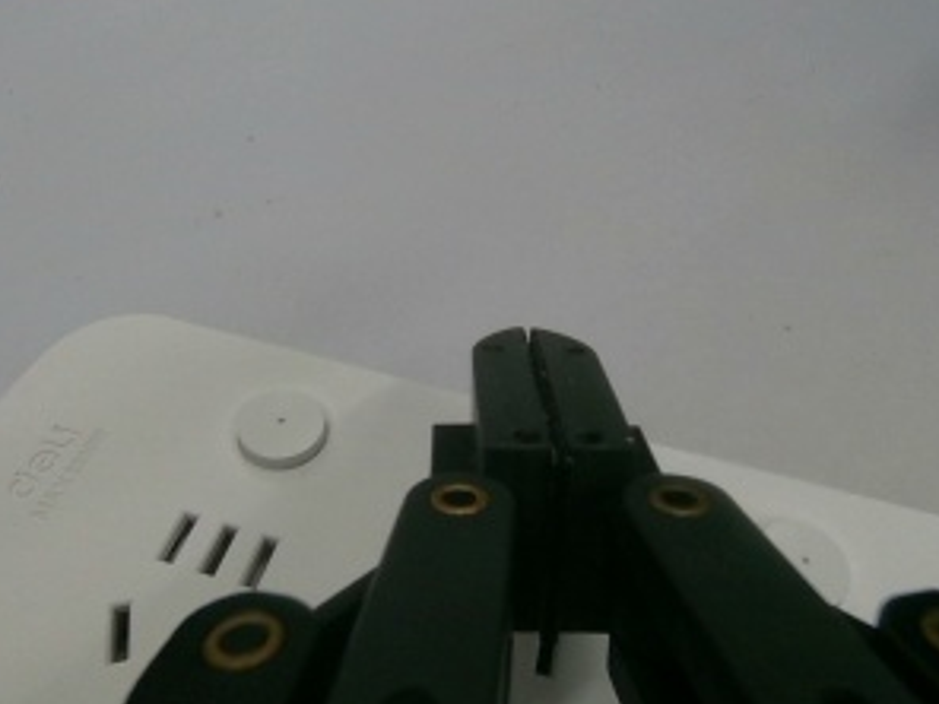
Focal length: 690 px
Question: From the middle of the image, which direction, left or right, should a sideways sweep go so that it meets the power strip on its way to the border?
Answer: Left

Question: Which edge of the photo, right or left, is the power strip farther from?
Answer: Right

